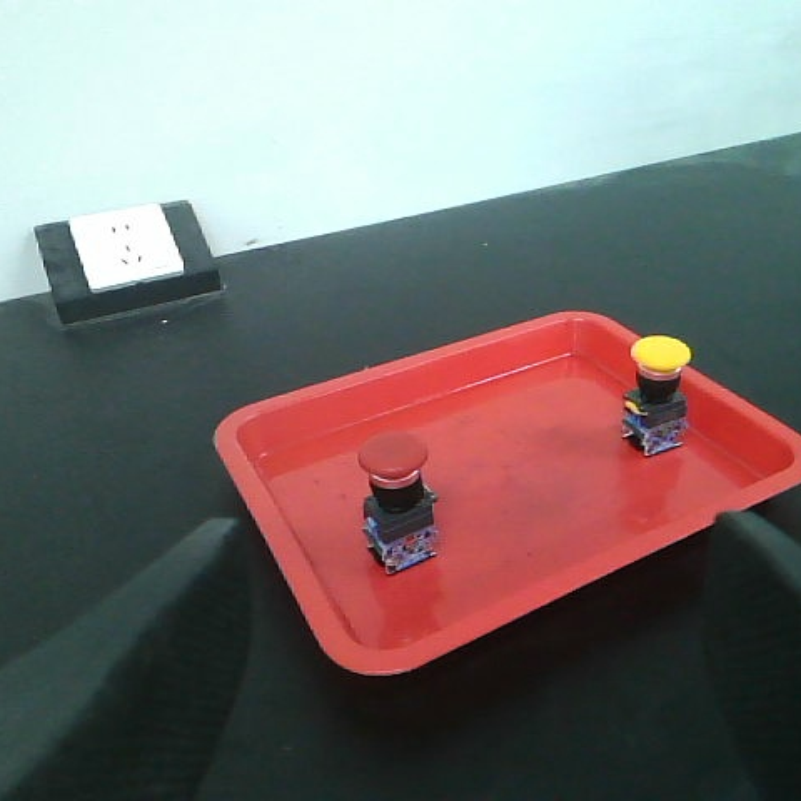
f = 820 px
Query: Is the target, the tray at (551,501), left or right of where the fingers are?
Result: From what I can see, right.
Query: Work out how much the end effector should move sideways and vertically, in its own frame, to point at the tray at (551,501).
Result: Shift 4.9 centimeters right and 20.9 centimeters down.
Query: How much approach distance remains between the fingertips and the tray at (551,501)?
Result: 36.2 centimeters.
